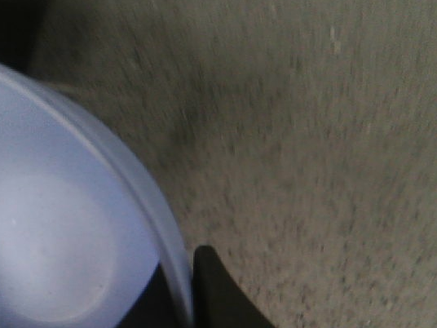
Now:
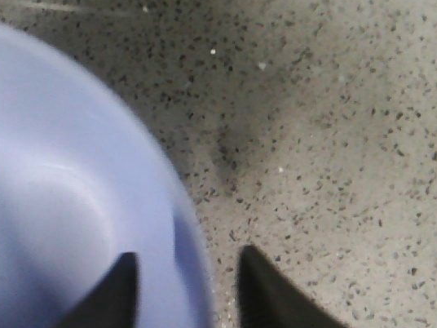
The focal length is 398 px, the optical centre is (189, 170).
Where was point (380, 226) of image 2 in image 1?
[322, 251]
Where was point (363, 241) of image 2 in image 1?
[312, 261]
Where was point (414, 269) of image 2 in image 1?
[344, 280]
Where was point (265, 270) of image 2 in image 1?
on the gripper
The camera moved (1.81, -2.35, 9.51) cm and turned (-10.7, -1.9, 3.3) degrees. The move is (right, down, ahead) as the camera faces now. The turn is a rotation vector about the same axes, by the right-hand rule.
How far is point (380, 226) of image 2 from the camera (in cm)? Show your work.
Same point in image 1: (322, 251)
Lens distortion: small
With the camera's turn undone = (322, 251) rotated by (10.7, 1.9, -3.3) degrees = (337, 168)
Disparity in y = 168 − 226 = -58 px
Pixels from centre = 168 − 170 = -2 px
Depth = (focal length × move down − pixels from centre × move ahead) / disparity = (398 × (-2.35) − (-2) × 9.51) / (-58) = (-935.3 − (-19.02)) / (-58) = -916.28 / (-58) = 15.8 cm
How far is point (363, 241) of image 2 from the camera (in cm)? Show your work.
Same point in image 1: (312, 261)
Lens distortion: small
With the camera's turn undone = (312, 261) rotated by (10.7, 1.9, -3.3) degrees = (326, 178)
Disparity in y = 178 − 241 = -63 px
Pixels from centre = 178 − 170 = 8 px
Depth = (focal length × move down − pixels from centre × move ahead) / disparity = (398 × (-2.35) − 8 × 9.51) / (-63) = (-935.3 − 76.08) / (-63) = -1011.38 / (-63) = 16.1 cm
